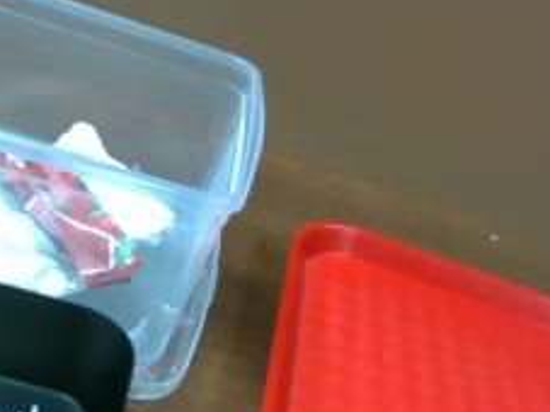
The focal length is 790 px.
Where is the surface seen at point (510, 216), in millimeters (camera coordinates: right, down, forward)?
(191, 9, 653)

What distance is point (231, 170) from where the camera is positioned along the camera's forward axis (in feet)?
1.180

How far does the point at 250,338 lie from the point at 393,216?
22.3 centimetres

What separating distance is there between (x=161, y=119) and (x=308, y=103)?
176mm

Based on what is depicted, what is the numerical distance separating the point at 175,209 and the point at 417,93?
0.352 meters

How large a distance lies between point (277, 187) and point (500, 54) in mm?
194

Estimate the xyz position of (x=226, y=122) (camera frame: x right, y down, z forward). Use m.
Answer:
(-0.029, -0.048, 0.454)

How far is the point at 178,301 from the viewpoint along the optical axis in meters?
0.328

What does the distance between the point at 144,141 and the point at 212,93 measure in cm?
5.5

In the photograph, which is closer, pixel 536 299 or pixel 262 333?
pixel 262 333

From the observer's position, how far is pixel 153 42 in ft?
1.470

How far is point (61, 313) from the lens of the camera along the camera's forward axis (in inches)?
12.30

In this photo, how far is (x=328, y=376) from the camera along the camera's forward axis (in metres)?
0.405

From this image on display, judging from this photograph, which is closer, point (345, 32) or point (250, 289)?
point (250, 289)

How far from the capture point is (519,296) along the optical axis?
53.7cm

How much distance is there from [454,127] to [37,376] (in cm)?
40.3

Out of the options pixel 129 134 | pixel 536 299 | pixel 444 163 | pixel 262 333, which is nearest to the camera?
pixel 262 333

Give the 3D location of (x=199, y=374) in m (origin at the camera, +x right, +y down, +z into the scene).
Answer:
(-0.036, 0.081, 0.374)

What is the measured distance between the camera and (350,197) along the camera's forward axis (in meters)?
0.604

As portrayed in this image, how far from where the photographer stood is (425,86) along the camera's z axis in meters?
0.608

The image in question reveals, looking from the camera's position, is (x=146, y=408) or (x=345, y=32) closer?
(x=146, y=408)

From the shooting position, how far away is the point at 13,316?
12.32 inches

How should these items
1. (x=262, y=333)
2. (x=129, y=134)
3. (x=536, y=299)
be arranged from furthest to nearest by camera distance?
(x=536, y=299) > (x=129, y=134) > (x=262, y=333)
